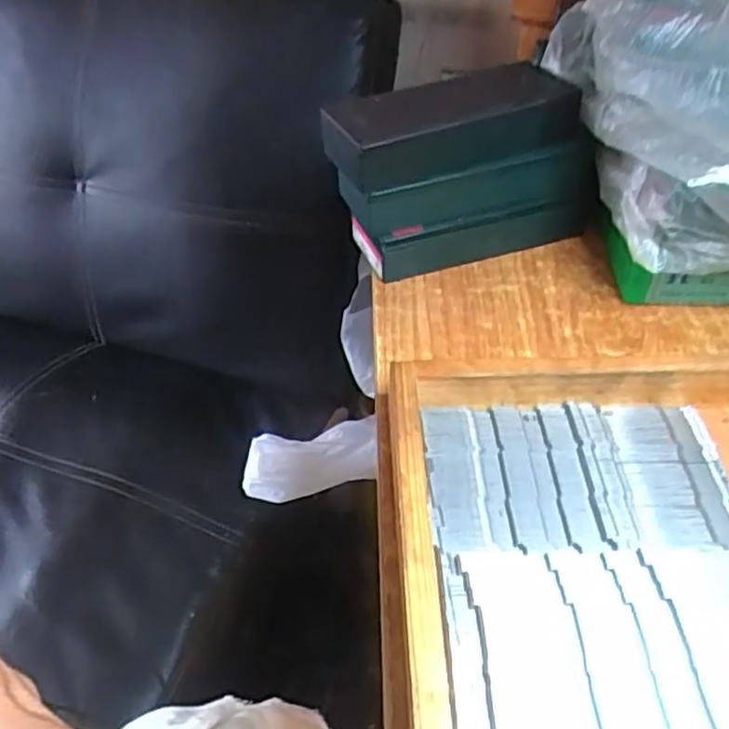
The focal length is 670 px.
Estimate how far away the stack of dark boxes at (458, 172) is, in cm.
42.8
